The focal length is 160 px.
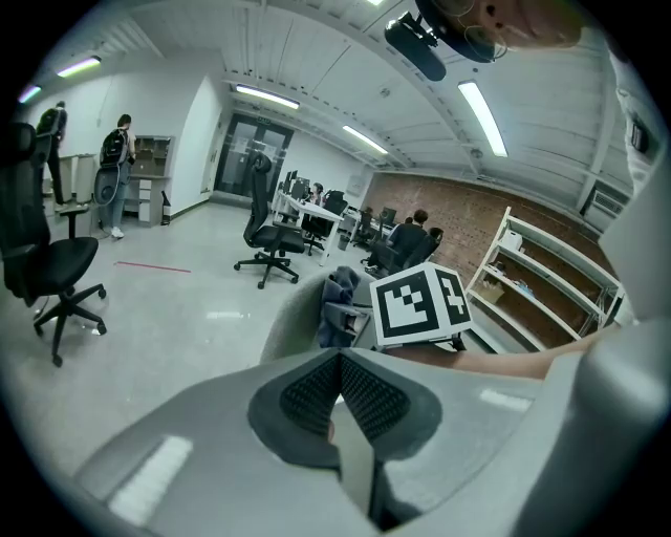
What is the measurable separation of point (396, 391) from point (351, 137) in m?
5.042

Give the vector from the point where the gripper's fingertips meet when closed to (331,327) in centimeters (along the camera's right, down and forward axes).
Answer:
(-1.7, 4.3, 14.3)

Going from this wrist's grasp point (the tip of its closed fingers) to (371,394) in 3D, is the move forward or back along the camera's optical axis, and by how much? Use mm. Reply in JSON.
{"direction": "back", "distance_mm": 38}

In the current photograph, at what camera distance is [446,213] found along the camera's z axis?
297.4 cm

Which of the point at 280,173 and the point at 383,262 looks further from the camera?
the point at 280,173

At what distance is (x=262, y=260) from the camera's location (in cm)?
151.4

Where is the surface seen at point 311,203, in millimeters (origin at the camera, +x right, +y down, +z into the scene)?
(-445, -1169, 2682)

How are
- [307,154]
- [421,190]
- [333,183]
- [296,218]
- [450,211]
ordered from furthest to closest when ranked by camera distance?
[333,183]
[307,154]
[421,190]
[450,211]
[296,218]

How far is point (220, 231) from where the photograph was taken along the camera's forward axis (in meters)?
2.096

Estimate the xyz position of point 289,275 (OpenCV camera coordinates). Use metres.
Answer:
(-0.529, 0.063, 1.742)

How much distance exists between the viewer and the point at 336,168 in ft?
15.043

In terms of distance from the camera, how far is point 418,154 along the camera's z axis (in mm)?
3143

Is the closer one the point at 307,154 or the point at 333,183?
the point at 307,154

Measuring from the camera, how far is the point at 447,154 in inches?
98.71

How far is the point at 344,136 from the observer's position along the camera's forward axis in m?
3.490

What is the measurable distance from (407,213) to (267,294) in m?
3.929

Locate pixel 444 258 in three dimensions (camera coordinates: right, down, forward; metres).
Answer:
(2.246, -0.235, 2.967)

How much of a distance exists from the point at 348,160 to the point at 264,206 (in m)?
4.508

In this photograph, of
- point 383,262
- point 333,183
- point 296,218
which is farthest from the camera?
point 333,183

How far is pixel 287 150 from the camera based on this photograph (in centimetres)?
388.6

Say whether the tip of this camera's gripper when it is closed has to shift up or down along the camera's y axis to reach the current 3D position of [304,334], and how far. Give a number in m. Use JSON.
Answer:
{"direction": "down", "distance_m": 0.062}

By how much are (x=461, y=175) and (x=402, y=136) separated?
5.034 feet

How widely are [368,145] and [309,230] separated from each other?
11.201ft

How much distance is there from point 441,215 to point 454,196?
1.662 feet

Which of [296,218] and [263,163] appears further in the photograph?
[296,218]

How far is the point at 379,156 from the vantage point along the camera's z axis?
13.410 feet

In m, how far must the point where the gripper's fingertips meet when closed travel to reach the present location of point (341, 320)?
0.102
